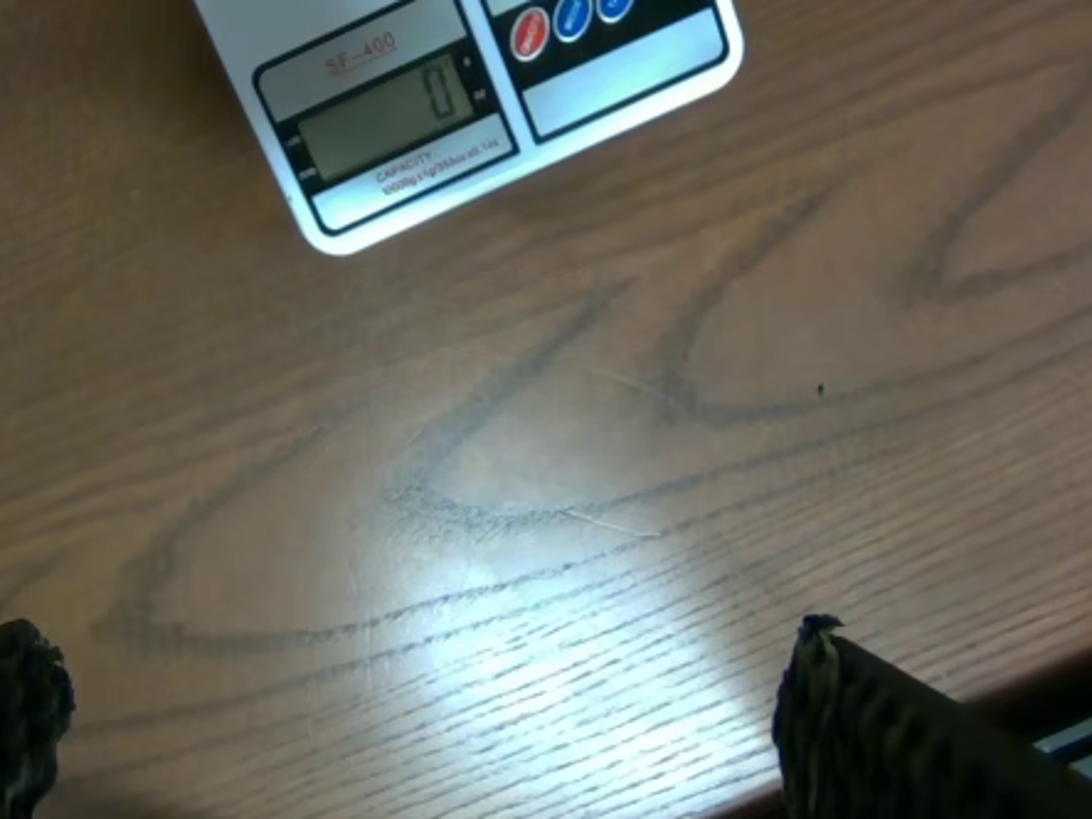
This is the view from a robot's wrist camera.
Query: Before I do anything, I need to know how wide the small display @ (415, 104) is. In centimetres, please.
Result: Roughly 2.1 cm
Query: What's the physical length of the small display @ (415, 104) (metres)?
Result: Roughly 0.052 m
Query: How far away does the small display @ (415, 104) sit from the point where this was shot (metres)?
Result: Roughly 0.246 m
